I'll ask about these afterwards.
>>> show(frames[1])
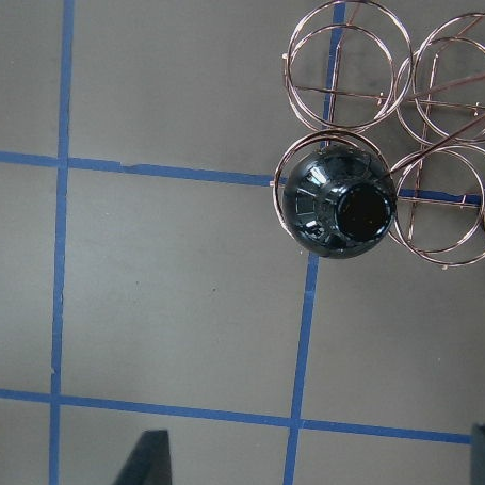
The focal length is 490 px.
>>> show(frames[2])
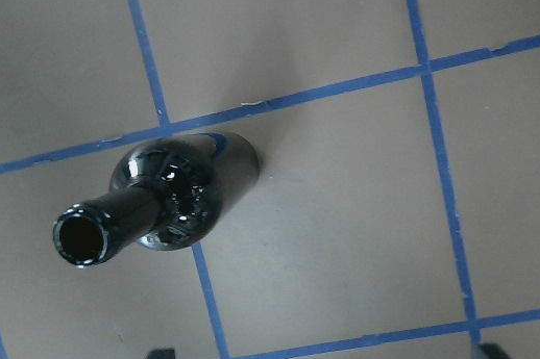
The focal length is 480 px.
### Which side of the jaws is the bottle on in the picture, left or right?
left

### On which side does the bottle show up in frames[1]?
right

